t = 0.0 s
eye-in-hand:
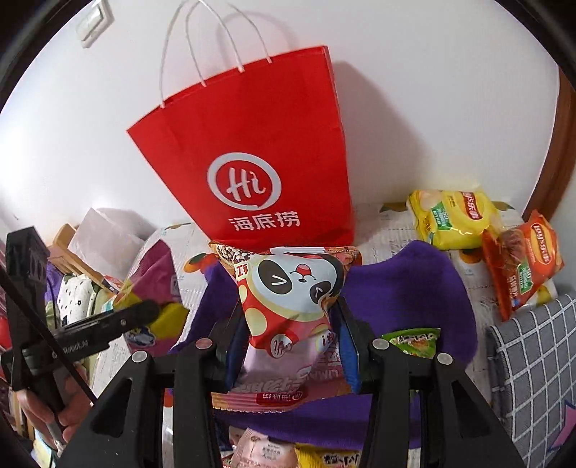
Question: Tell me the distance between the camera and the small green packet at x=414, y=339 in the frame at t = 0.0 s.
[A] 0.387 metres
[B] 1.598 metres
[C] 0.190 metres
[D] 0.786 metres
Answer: C

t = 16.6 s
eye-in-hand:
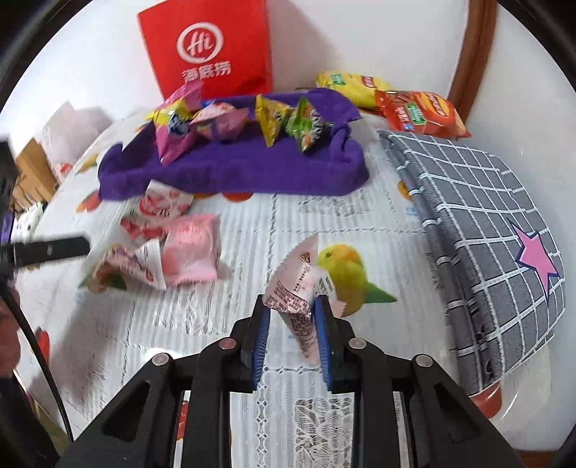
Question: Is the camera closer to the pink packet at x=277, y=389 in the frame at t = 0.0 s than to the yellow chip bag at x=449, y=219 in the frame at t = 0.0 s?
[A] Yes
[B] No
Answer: A

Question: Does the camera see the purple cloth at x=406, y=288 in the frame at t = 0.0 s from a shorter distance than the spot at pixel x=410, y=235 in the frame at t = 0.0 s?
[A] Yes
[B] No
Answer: A

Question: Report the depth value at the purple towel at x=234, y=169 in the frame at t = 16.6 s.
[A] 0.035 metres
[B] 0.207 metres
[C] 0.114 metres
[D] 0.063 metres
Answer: B

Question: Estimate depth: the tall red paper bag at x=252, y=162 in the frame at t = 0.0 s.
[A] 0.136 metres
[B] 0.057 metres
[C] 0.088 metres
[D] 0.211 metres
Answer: D

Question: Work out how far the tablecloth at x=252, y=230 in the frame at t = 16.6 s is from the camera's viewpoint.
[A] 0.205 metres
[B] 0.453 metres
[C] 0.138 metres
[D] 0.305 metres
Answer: A

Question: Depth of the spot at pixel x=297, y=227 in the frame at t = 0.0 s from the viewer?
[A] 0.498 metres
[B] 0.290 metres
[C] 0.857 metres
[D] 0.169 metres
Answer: B

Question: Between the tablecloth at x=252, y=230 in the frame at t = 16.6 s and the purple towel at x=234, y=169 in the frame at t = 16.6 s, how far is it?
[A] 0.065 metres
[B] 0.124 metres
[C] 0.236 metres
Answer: A

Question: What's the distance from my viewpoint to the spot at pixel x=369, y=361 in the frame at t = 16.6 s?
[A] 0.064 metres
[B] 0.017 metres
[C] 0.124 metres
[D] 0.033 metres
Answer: A

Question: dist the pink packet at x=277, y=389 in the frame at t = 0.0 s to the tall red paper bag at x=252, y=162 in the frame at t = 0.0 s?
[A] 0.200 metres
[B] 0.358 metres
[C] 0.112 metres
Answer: A

